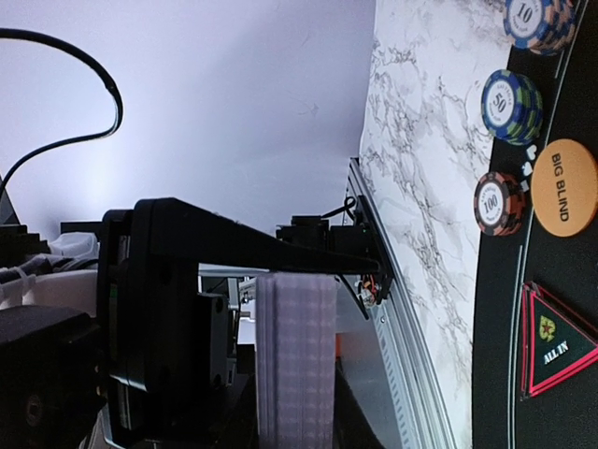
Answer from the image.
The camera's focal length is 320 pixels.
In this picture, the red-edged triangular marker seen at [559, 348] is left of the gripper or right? right
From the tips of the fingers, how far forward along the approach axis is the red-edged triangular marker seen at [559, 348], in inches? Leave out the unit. 0.5
